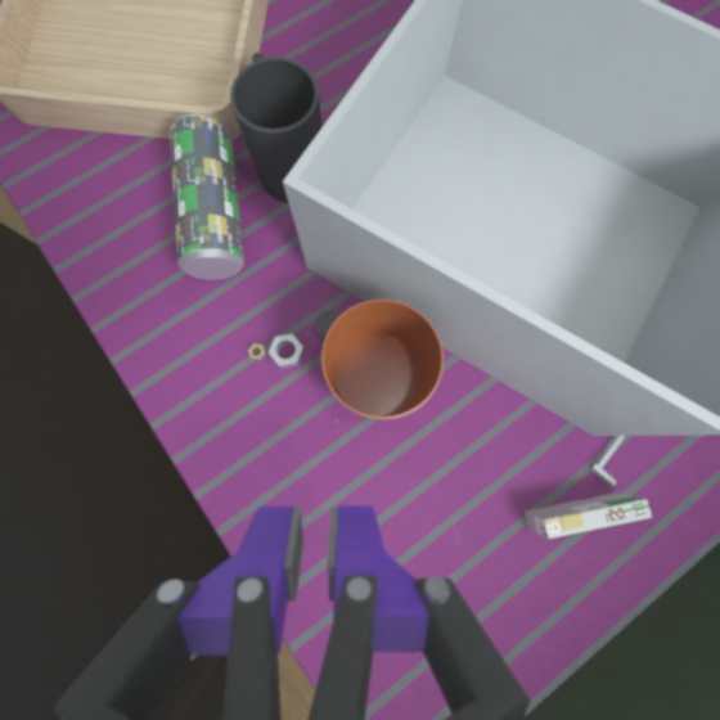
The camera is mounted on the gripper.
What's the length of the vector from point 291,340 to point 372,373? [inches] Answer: about 3.0 inches
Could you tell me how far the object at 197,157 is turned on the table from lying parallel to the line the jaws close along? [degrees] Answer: about 82°
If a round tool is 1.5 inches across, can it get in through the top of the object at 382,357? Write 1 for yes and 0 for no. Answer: 1
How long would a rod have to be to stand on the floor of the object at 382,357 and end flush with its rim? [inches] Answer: about 3.0 inches
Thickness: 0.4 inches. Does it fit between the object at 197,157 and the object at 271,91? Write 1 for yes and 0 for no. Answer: 1
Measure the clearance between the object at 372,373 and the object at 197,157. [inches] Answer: about 4.4 inches
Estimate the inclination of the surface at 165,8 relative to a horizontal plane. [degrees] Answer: about 0°
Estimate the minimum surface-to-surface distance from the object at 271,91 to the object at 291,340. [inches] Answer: about 5.2 inches
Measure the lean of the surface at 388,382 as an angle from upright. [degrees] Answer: about 90°
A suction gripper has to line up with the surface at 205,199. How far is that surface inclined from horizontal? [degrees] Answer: about 15°
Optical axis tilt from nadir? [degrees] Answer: about 11°
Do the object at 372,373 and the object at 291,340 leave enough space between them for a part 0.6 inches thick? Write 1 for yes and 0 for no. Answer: 1
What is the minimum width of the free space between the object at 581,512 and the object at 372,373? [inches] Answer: about 5.0 inches
